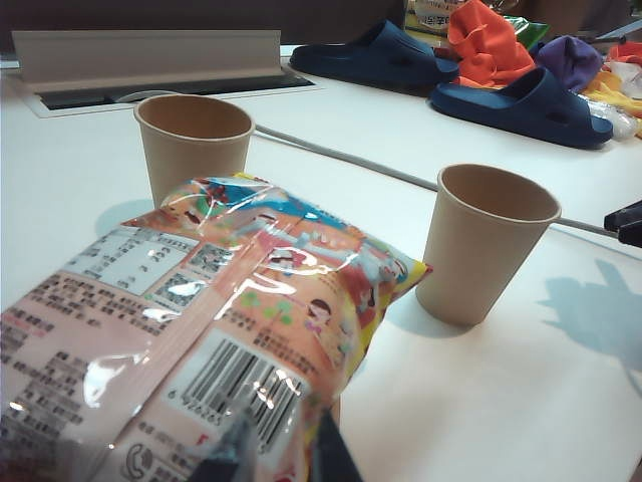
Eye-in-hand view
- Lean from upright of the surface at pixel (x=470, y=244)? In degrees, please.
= 7
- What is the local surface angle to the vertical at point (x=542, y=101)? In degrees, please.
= 33
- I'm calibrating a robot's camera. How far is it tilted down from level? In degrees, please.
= 35
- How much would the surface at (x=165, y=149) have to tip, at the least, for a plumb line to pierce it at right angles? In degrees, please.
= 83
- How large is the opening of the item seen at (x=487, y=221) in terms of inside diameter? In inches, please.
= 2.8
